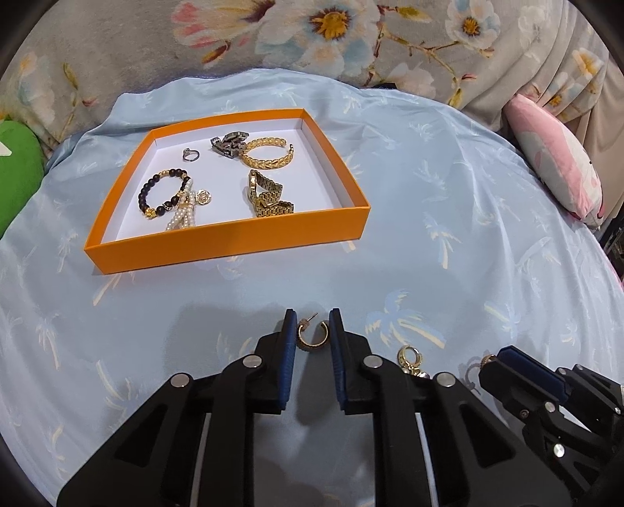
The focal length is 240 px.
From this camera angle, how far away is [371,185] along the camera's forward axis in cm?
21.8

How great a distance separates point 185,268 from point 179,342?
52 millimetres

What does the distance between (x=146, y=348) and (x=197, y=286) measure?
0.052m

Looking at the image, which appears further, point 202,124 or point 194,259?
point 202,124

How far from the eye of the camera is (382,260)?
6.49 inches

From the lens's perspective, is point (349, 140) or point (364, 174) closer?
point (364, 174)

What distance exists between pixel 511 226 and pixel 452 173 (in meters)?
0.102

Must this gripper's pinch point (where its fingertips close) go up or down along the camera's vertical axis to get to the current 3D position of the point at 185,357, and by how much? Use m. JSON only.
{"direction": "down", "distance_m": 0.022}

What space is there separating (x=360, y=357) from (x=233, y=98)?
14.06 inches

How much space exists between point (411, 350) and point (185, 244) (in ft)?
0.498

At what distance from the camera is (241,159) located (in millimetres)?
236

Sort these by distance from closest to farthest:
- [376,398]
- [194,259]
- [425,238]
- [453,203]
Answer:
[376,398] < [194,259] < [425,238] < [453,203]

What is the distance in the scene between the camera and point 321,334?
12.7 cm

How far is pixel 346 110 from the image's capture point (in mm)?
294

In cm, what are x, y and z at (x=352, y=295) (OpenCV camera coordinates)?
(2.5, 2.6, 14.5)

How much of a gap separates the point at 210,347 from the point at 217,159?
199 mm

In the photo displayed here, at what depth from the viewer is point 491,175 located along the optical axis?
0.298 meters

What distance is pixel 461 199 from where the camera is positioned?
0.224 meters

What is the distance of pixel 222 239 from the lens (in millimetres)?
142

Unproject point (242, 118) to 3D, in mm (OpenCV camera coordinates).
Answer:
(-87, -169, 258)

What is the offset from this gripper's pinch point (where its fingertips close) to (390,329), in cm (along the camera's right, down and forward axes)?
(4.7, 1.0, 0.1)

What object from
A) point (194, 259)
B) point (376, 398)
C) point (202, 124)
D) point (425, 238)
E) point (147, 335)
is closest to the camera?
point (376, 398)

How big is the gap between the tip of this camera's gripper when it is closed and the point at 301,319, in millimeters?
6

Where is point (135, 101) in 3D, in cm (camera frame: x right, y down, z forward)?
(-28.6, -24.6, 25.0)

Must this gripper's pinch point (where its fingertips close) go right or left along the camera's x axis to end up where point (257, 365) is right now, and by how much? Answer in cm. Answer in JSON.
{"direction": "left", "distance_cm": 1.9}

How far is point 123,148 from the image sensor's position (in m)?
0.244

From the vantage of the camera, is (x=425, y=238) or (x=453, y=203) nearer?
(x=425, y=238)
